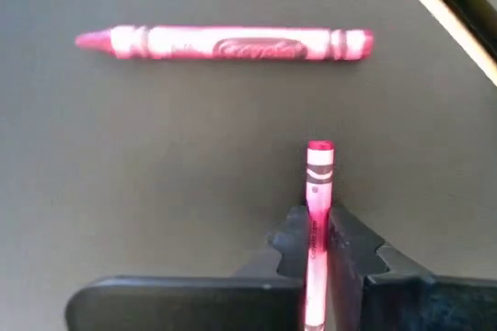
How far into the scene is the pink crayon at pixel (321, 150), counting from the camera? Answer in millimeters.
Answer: 95mm
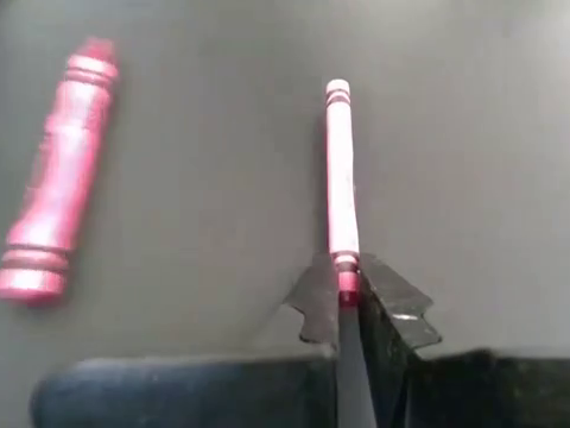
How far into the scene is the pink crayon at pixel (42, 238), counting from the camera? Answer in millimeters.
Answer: 102mm
